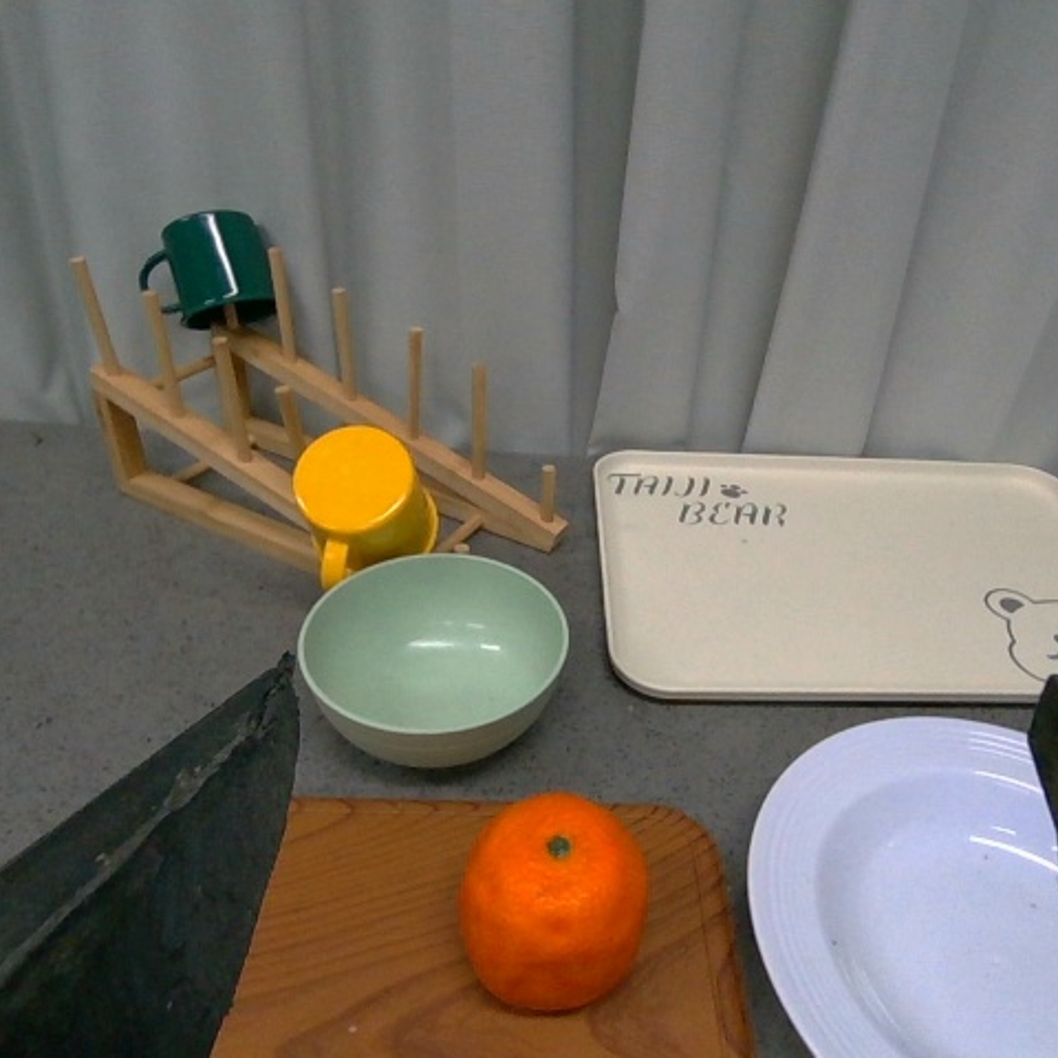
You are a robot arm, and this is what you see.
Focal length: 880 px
**Question:** Is the breadth of the orange located at column 554, row 900 smaller than 9 centimetres? Write 1 for yes and 0 for no.
**Answer:** 1

**Question:** How far is the orange located at column 554, row 900 from me, looking through this camera? Reply in plain English.
**Answer:** Somewhere near 30.4 centimetres.

